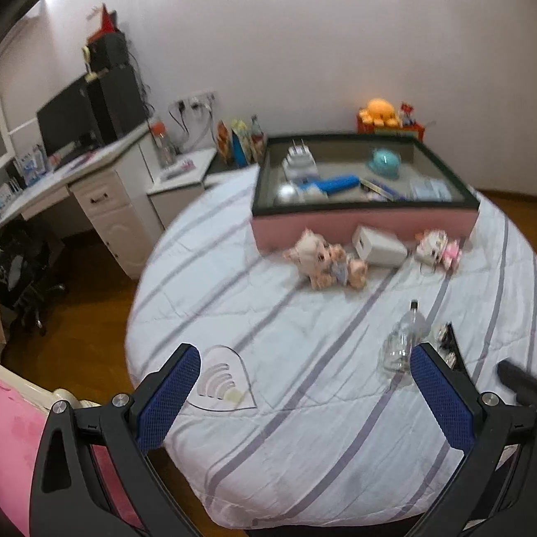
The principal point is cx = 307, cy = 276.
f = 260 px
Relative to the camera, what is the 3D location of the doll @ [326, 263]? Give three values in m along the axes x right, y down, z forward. (0.022, -0.008, 0.243)
